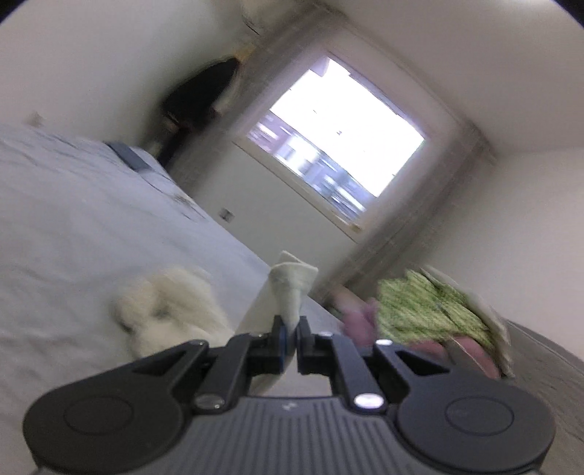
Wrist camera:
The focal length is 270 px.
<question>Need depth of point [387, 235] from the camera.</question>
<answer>In camera coordinates, point [387, 235] has a depth of 2.186 metres.</answer>
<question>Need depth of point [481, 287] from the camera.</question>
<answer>In camera coordinates, point [481, 287] has a depth of 1.435 metres.</answer>
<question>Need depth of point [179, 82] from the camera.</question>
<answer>In camera coordinates, point [179, 82] has a depth of 1.749 metres.</answer>
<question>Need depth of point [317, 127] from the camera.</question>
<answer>In camera coordinates, point [317, 127] has a depth of 2.285 metres.</answer>
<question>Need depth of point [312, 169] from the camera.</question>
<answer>In camera coordinates, point [312, 169] has a depth of 2.385 metres.</answer>
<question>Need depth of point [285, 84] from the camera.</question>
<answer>In camera coordinates, point [285, 84] has a depth of 2.076 metres.</answer>
